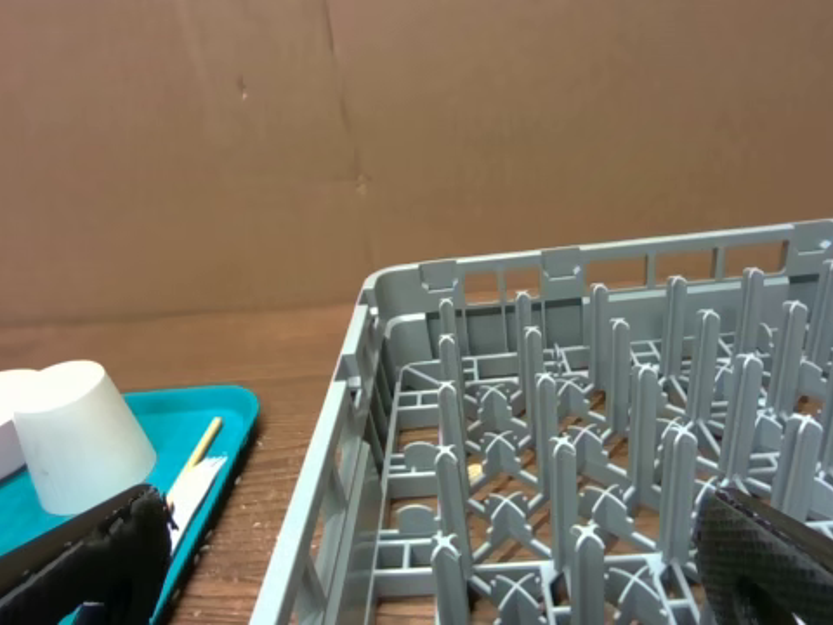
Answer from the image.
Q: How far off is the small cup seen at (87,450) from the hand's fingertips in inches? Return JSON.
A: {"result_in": 14.2}
